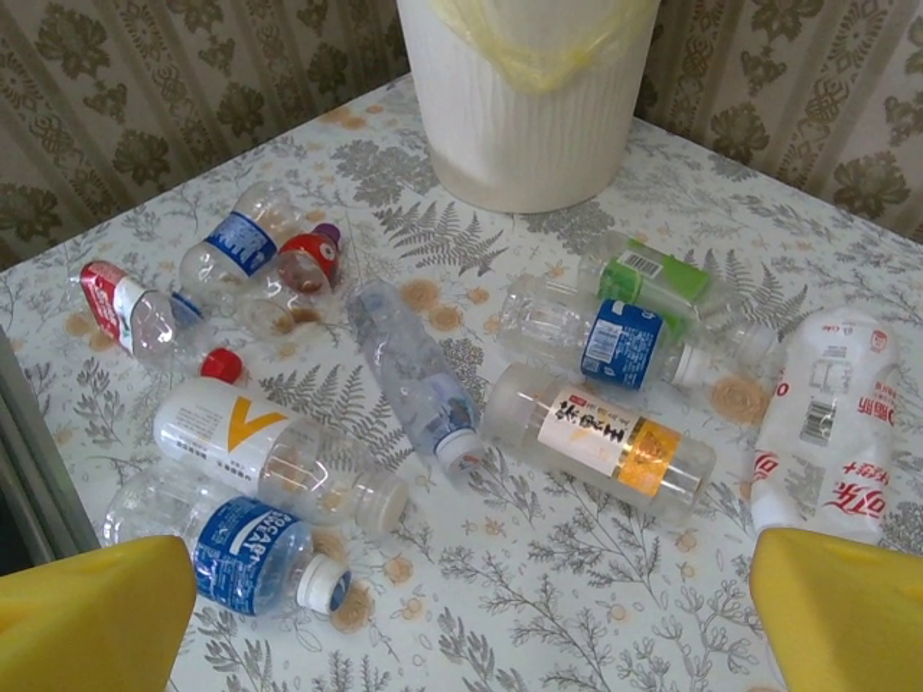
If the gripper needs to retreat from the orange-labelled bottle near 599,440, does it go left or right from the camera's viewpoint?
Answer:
left
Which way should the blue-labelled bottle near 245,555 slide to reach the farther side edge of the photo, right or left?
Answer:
right
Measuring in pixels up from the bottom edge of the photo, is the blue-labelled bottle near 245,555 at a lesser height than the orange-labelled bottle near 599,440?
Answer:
yes
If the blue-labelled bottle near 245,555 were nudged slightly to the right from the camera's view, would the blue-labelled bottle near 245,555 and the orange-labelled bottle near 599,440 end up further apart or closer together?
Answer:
closer together
